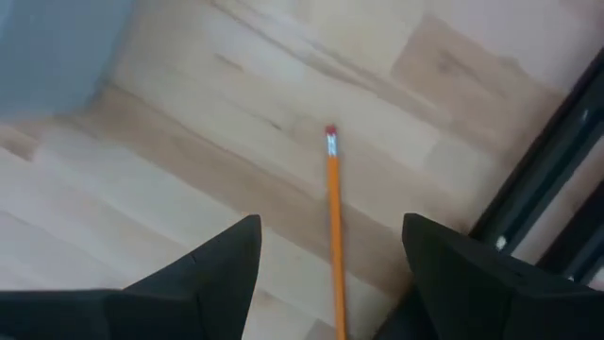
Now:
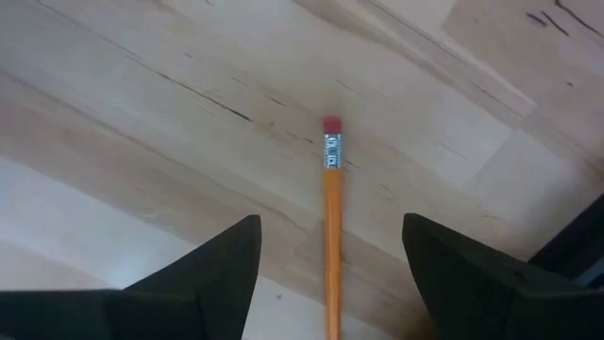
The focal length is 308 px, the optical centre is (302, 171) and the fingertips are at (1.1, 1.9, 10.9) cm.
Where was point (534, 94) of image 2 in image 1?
[452, 111]
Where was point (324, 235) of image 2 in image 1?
[329, 206]
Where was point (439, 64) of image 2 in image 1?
[390, 95]
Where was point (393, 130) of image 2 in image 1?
[367, 133]
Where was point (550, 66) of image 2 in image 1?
[458, 94]
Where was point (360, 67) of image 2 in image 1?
[344, 97]
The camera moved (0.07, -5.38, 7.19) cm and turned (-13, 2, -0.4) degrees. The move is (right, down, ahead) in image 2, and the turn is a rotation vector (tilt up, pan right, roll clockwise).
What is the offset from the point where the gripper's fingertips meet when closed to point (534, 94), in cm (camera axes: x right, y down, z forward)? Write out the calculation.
In image 1: (452, 111)
Lens distortion: small
Corrected for the turn = (452, 111) rotated by (13, -2, 0.4) degrees = (450, 37)
Shift in x = 450 - 534 = -84 px
Pixels from centre = 450 - 302 = 148 px
Depth = (focal length · move right - pixels from centre · move ahead) / shift = (308 · 0.07 - 148 · 7.19) / (-84) = (21.56 - 1064.12) / (-84) = -1042.56 / (-84) = 12.4 cm
Right of the camera ≈ 9.5 cm
Down from the camera ≈ -3.1 cm
Offset = (right, down, depth) - fingertips = (9.5, -3.1, 12.4) - (1.1, 1.9, 10.9) = (8.4, -5.0, 1.5) cm
Between the fingers? no
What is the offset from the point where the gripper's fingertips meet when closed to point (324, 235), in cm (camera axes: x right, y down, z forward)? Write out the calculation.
In image 1: (329, 206)
Lens distortion: small
Corrected for the turn = (329, 206) rotated by (13, -2, 0.4) degrees = (318, 136)
Shift in y = 136 - 235 = -99 px
Pixels from centre = 136 - 171 = -35 px
Depth = (focal length · move down - pixels from centre · move ahead) / shift = (308 · (-5.38) - (-35) · 7.19) / (-99) = (-1657.04 - (-251.65)) / (-99) = -1405.39 / (-99) = 14.2 cm
Right of the camera = (x - centre x) · depth / focal length = (324 - 302) · 14.2 / 308 = 1.0 cm
Down from the camera = (y - centre y) · depth / focal length = (235 - 171) · 14.2 / 308 = 3.0 cm
Offset = (right, down, depth) - fingertips = (1.0, 3.0, 14.2) - (1.1, 1.9, 10.9) = (-0.1, 1.1, 3.3) cm
Between the fingers? no
